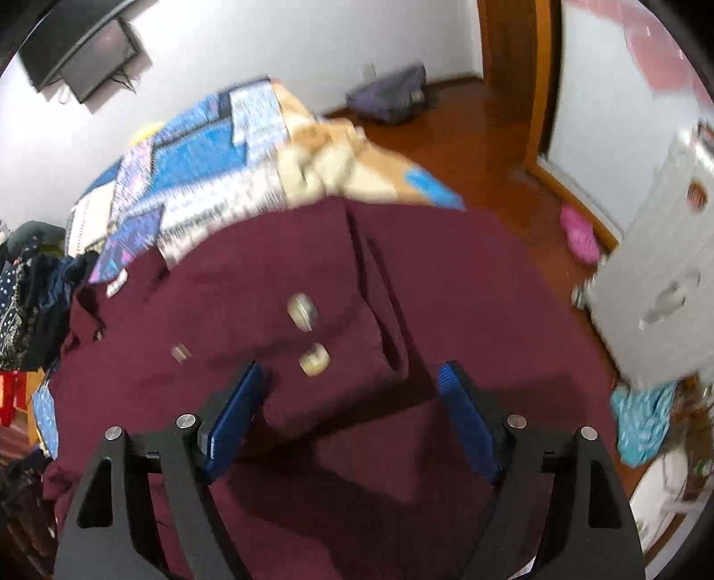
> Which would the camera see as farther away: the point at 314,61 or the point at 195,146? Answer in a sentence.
Seen from the camera, of the point at 314,61 and the point at 195,146 the further one is the point at 314,61.
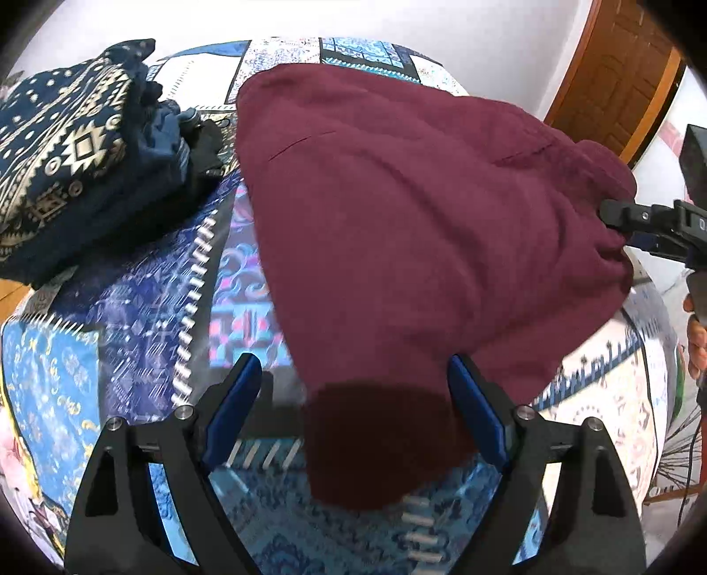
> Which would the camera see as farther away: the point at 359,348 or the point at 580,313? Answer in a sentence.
Seen from the camera, of the point at 359,348 and the point at 580,313 the further one is the point at 580,313.
